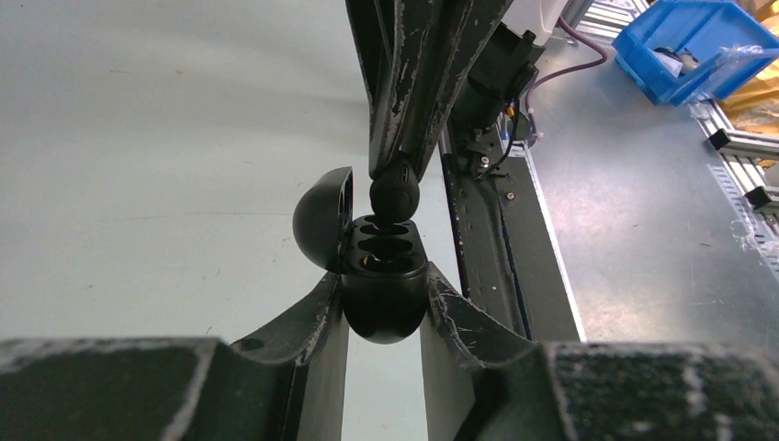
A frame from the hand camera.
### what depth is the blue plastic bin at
about 0.731 m

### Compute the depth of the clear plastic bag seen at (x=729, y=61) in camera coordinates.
about 0.628 m

